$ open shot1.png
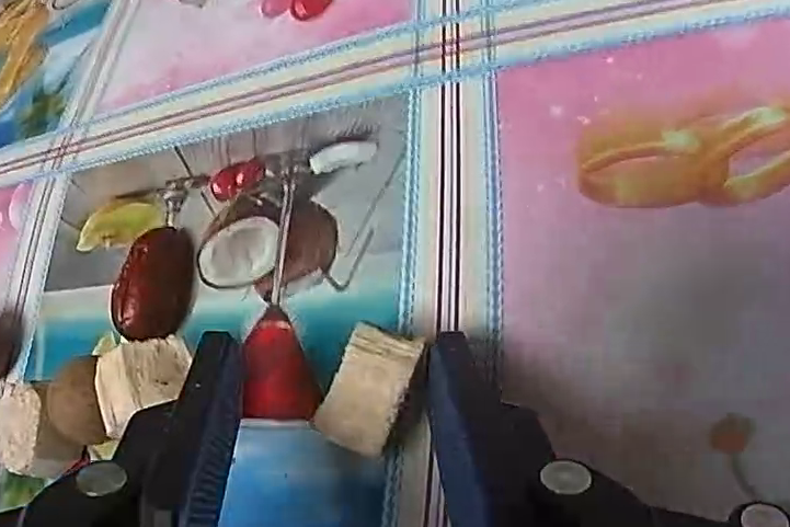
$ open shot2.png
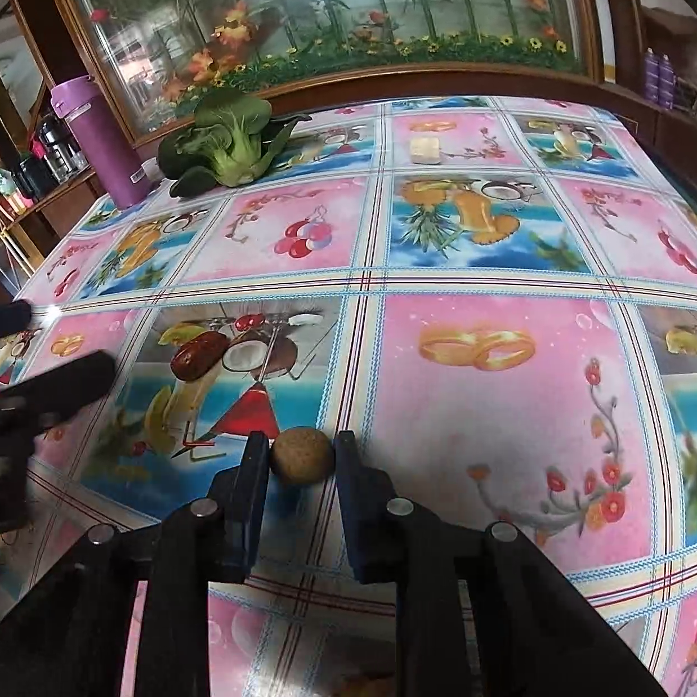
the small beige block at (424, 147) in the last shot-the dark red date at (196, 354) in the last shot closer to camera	The dark red date.
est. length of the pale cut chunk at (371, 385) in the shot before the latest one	1 in.
